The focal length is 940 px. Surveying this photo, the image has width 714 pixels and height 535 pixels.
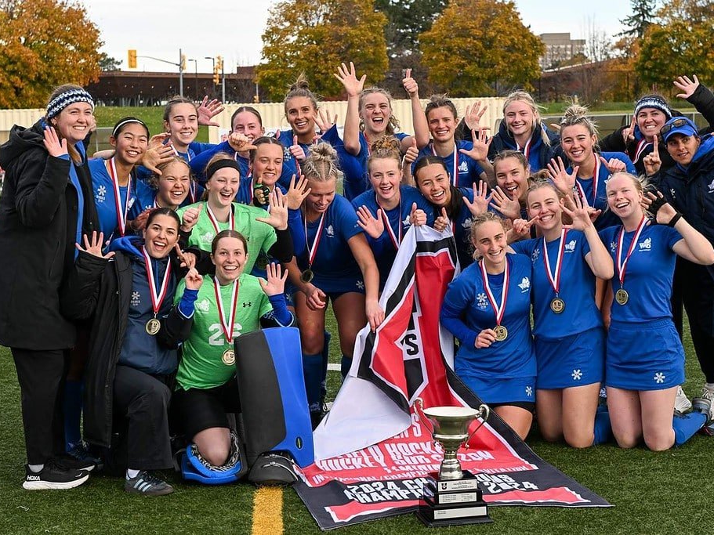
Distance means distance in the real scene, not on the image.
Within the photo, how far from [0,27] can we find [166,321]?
40.9 meters

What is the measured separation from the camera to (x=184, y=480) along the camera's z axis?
4655 mm

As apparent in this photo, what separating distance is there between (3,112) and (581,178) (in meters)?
35.8

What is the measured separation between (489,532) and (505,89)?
47419mm

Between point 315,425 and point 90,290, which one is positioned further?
point 315,425

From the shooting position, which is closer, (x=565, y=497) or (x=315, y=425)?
(x=565, y=497)

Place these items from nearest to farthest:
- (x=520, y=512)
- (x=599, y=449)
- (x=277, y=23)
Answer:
(x=520, y=512) → (x=599, y=449) → (x=277, y=23)

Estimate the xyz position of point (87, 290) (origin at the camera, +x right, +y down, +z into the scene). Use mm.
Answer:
(-1288, 109, 4500)

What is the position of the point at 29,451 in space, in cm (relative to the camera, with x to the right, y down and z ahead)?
(-159, 90, 458)

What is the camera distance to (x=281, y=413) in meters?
4.69

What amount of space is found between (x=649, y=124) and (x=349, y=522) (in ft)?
11.0

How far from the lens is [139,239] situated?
4768 mm

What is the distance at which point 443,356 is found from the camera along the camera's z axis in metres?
5.36

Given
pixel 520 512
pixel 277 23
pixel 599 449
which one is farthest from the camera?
pixel 277 23

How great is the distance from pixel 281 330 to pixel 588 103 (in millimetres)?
44171

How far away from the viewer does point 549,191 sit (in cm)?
504

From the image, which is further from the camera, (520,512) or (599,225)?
(599,225)

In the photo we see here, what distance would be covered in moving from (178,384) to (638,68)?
42063 mm

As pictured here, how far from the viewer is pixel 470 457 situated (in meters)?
4.87

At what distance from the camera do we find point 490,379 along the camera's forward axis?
5.14 meters

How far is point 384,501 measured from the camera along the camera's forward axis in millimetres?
4225

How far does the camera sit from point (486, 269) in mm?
5136

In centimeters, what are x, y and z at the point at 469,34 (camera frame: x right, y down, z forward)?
(538, -1117, 4497)
